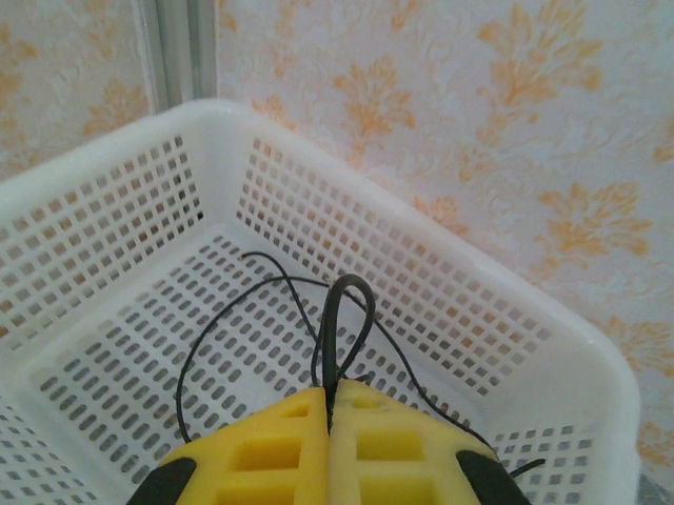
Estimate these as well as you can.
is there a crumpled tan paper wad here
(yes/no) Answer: No.
